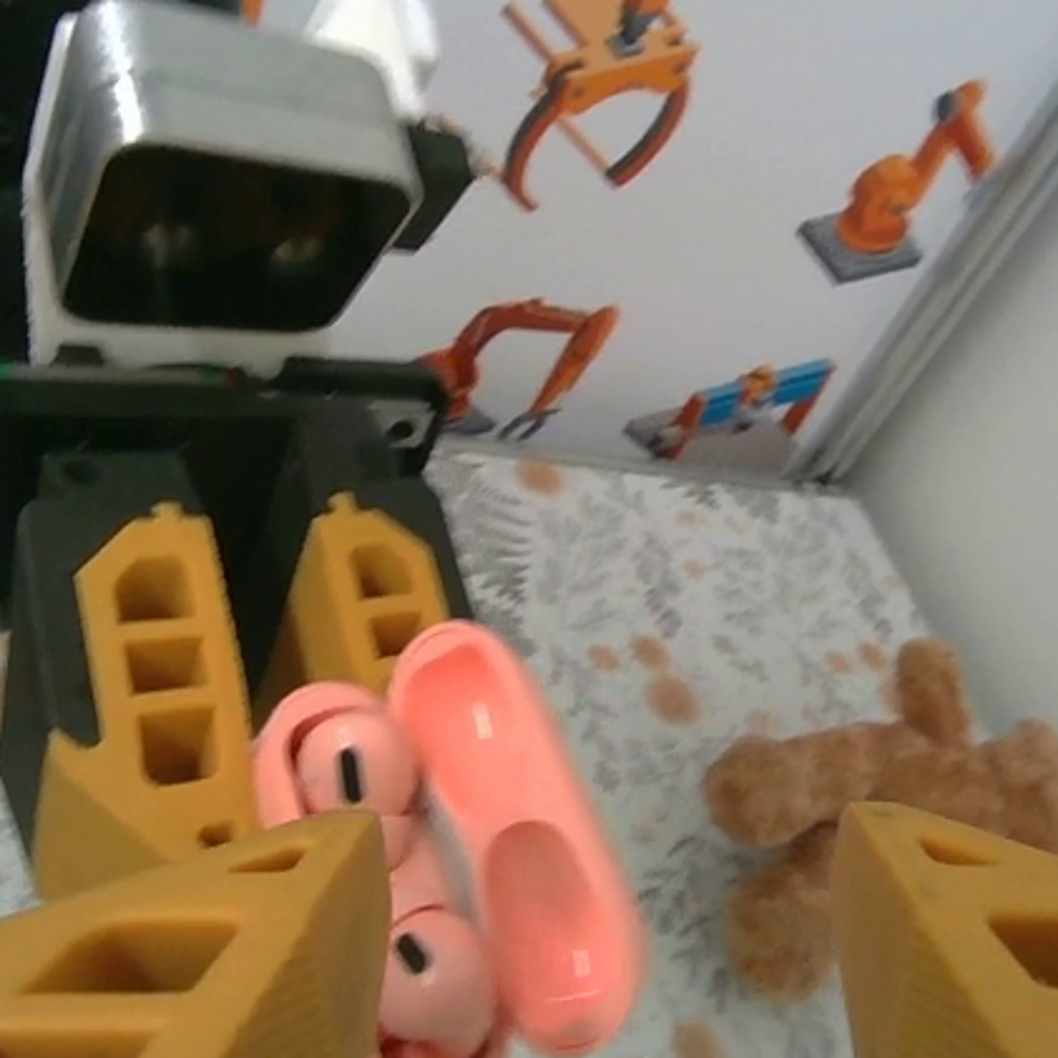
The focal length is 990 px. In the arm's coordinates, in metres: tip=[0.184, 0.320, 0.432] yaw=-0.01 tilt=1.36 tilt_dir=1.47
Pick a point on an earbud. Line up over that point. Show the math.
Earbud: pixel (438, 998)
Where the gripper would land: (464, 1046)
Error right in the image: about -0.004 m
Error up in the image: about 0.004 m
Image right, in the arm's axes = (cos(yaw), sin(yaw)) = (cos(-0.01), sin(-0.01)) = (1.000, -0.010)
Image up, in the arm's axes = (-sin(yaw), cos(yaw)) = (0.010, 1.000)
Move = error right * image right + error up * image up = -0.004 * (1.000, -0.010) + 0.004 * (0.010, 1.000) = (-0.004, 0.004) m
New position = tip + move = (0.184, 0.320) + (-0.004, 0.004) = (0.180, 0.324) m
Length of the move = sqrt((-0.004)^2 + 0.004^2) = 0.006 m
Lined up to begin with (within 0.02 m)? 0.006 < 0.02, so yes
